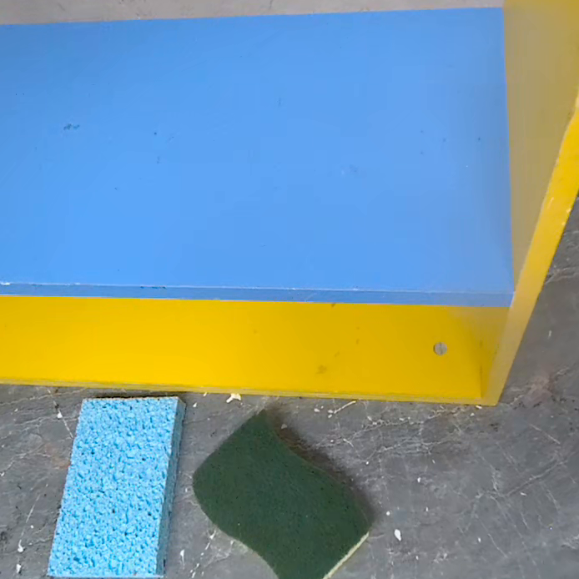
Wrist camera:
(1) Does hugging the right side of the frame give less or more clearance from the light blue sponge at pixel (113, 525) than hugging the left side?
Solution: more
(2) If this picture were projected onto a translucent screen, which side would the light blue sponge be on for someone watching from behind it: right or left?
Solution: right
